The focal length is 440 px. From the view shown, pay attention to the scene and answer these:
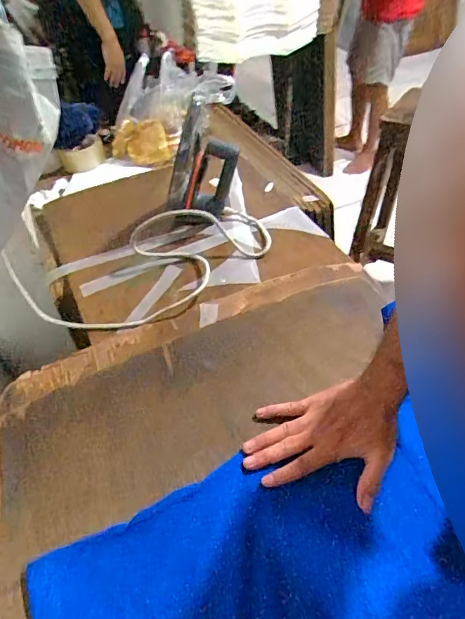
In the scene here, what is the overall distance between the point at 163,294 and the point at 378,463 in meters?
0.421

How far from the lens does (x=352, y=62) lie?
2.290 meters

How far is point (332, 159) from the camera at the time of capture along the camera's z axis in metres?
2.672

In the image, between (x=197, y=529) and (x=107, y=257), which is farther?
(x=107, y=257)

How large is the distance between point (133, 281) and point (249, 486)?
40.4 centimetres

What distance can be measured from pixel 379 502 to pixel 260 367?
229 mm

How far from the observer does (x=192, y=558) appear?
47.1 centimetres

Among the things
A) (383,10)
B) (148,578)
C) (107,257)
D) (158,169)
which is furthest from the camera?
(383,10)

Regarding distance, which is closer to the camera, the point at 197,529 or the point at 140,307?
the point at 197,529

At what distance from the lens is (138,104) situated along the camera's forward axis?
1037mm

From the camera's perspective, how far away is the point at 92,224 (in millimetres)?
1013

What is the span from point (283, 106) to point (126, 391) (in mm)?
2104

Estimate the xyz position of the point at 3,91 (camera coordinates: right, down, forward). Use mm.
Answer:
(-183, -174, 353)

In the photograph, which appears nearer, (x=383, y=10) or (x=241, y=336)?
(x=241, y=336)

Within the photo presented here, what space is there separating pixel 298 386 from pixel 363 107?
2459mm

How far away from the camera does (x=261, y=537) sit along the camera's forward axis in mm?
482

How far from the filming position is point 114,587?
452mm

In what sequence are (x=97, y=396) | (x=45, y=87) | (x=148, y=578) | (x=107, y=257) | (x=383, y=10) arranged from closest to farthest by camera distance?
(x=45, y=87) → (x=148, y=578) → (x=97, y=396) → (x=107, y=257) → (x=383, y=10)

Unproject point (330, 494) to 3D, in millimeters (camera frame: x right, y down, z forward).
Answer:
(110, 207, 494)

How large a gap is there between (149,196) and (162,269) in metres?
0.323

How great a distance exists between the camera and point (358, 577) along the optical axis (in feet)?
1.494

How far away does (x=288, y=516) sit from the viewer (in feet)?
1.608

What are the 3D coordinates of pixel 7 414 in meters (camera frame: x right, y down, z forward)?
(-0.305, 0.142, 0.599)
